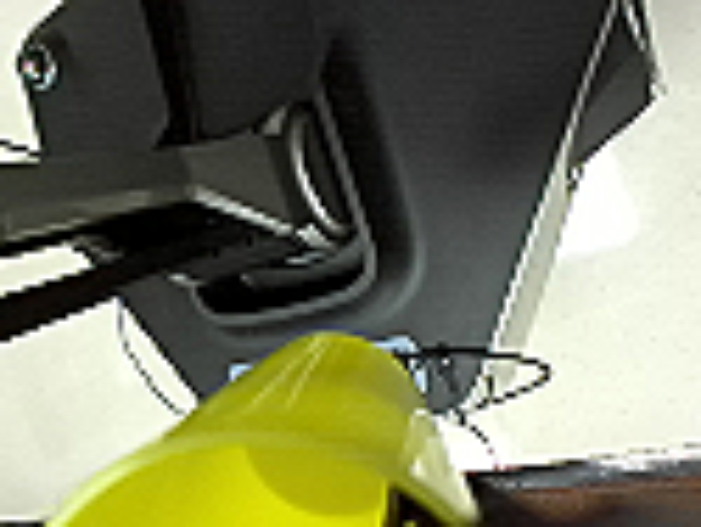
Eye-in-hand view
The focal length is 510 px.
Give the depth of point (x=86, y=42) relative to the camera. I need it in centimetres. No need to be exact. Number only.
59
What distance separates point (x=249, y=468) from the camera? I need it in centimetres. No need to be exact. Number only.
14
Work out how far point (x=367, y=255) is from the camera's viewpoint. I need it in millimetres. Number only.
427
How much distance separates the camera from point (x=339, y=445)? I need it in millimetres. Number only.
93
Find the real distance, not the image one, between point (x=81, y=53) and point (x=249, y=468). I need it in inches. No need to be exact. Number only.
24
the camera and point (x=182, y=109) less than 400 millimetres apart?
no
